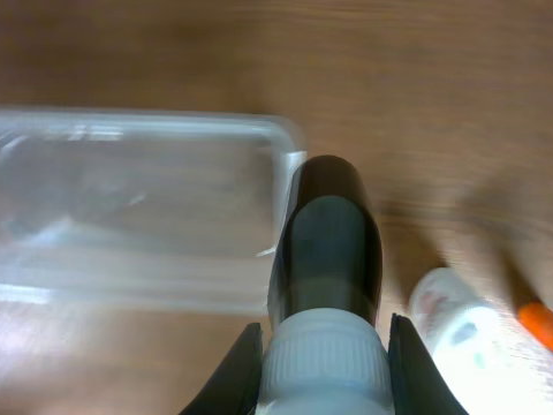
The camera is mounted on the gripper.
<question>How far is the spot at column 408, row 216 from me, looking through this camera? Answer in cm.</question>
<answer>33.3 cm</answer>
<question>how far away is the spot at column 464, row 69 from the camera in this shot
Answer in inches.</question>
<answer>12.2 in</answer>
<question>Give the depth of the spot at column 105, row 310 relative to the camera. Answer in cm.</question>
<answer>39.5 cm</answer>
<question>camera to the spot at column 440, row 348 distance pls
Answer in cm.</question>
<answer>25.6 cm</answer>
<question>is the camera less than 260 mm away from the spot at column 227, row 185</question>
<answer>No</answer>
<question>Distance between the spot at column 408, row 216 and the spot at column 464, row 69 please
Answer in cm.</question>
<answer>13.6 cm</answer>
